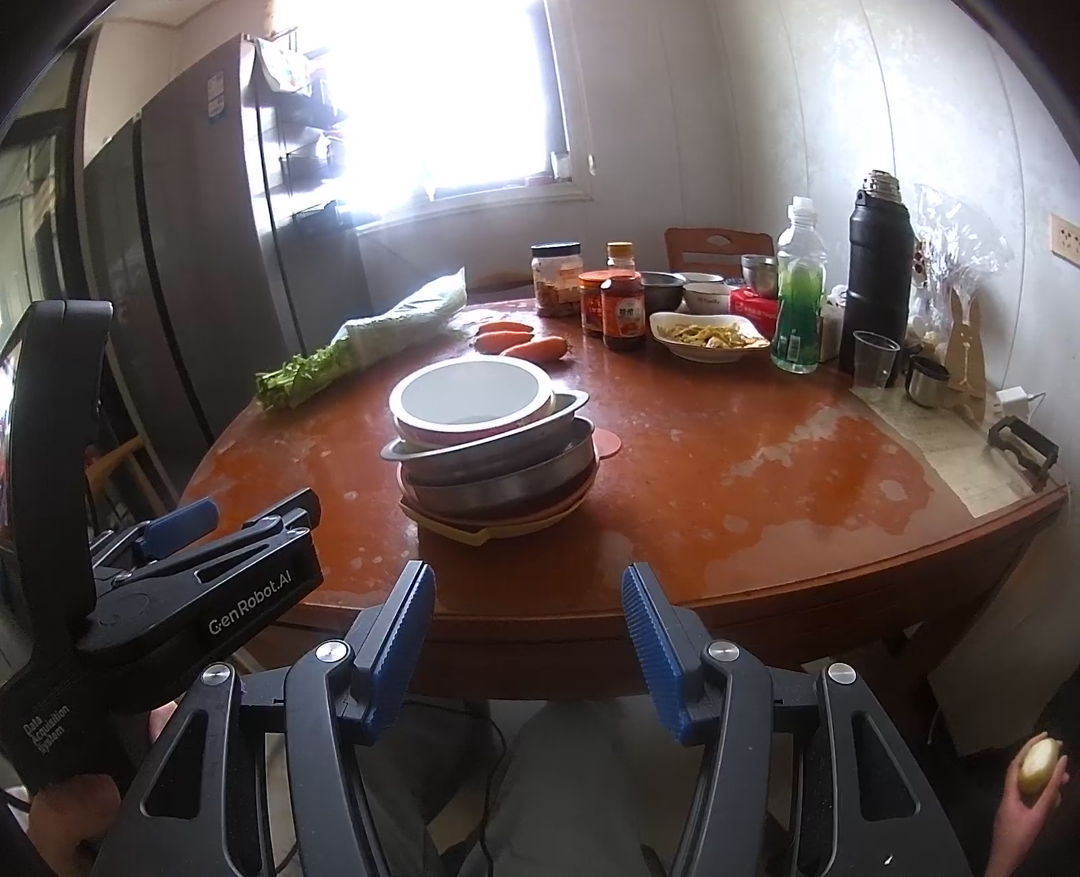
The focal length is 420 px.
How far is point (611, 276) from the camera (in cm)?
53.7
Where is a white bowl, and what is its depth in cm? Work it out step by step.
Location: (472, 401)
Endpoints: (392, 416), (551, 378)
Span in the image = sqrt((551 - 392)^2 + (416 - 378)^2) = 163 px
Real span ≈ 11.0 cm
Distance from the camera = focal length * real span / span in the image = 420 * 11.0 / 163 = 28.3 cm
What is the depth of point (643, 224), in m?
1.390
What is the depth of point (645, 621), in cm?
9.3
